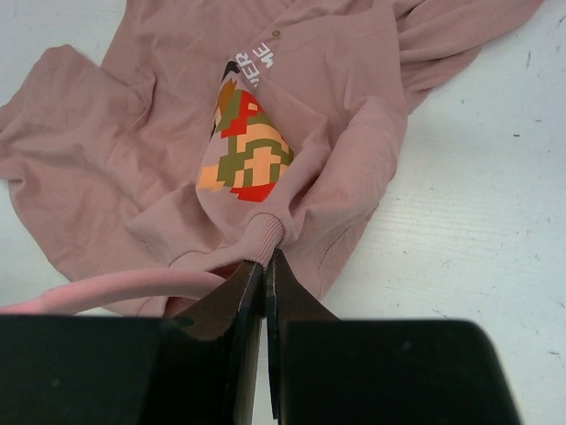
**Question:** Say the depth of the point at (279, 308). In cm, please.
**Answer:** 8.4 cm

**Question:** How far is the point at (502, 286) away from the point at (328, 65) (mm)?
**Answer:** 229 mm

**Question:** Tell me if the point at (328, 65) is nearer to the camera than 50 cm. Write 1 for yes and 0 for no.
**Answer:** 1

